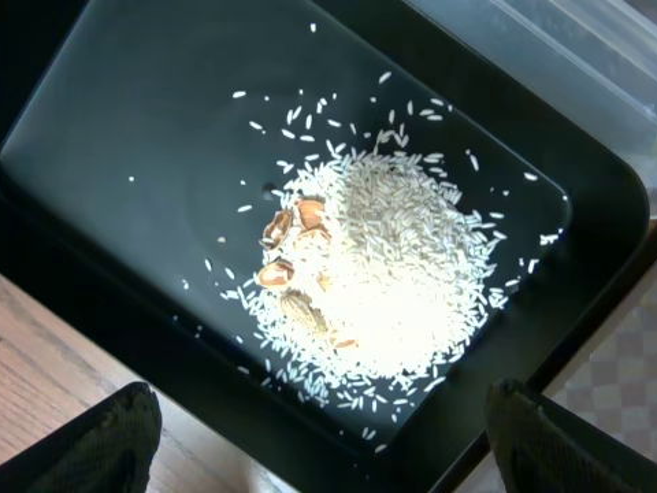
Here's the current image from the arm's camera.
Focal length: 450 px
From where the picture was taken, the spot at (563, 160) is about 192 millimeters away.
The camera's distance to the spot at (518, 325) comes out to 207 millimeters.
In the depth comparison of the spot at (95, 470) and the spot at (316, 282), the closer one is the spot at (95, 470).
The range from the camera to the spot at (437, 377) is 222 millimeters.
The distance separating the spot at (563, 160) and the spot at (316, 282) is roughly 122 millimeters.
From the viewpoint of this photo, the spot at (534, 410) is 76 millimeters away.
